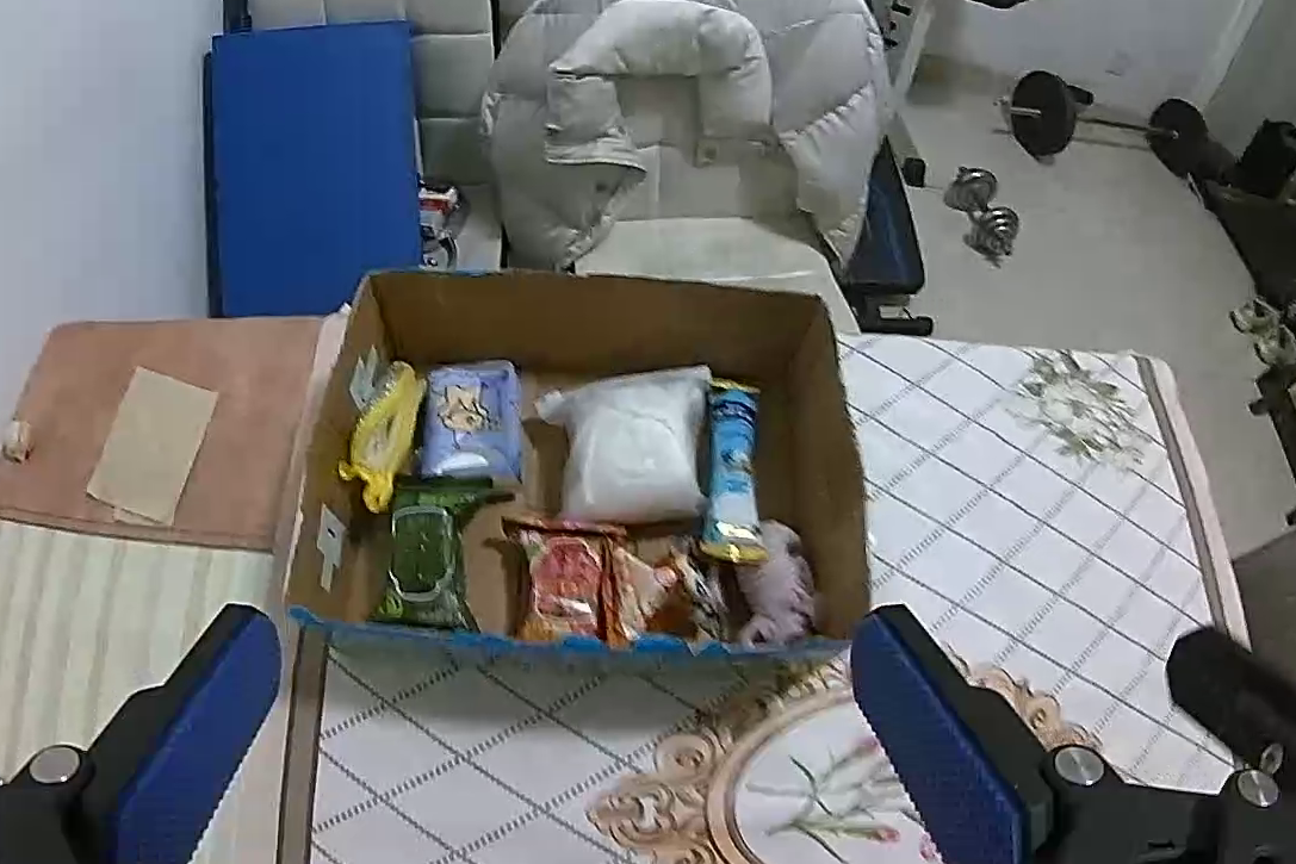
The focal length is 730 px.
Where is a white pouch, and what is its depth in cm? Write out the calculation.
Position in the image: (632, 427)
Edge pixels: (621, 376), (633, 522)
Apparent size = √((633 − 621)² + (522 − 376)²) = 146 px
True size ≈ 10.4 cm
Depth = focal length × true size ÷ apparent size = 730 × 10.4 ÷ 146 = 52.0 cm
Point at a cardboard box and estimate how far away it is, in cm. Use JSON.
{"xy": [566, 330], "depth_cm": 54.1}
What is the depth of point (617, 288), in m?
0.50
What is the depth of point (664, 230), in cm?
108.5
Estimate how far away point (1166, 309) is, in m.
1.62
